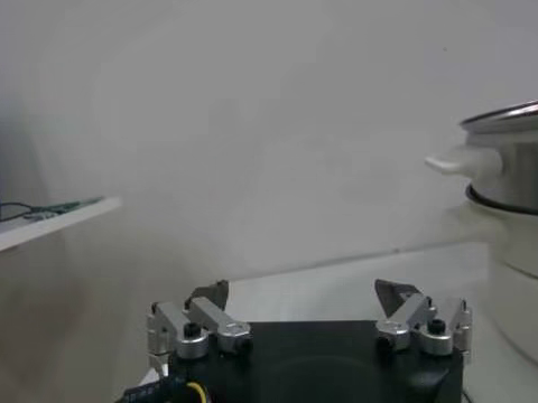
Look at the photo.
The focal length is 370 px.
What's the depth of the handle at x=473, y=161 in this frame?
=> 30.4 cm
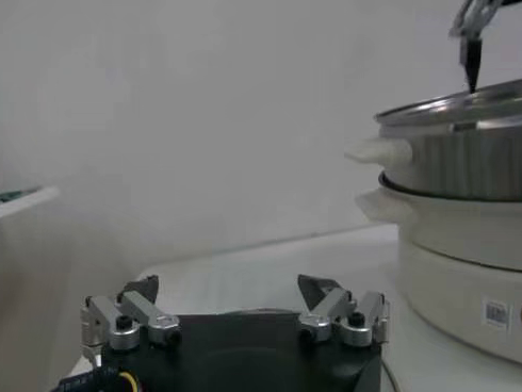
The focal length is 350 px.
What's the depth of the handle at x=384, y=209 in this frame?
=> 34.9 cm
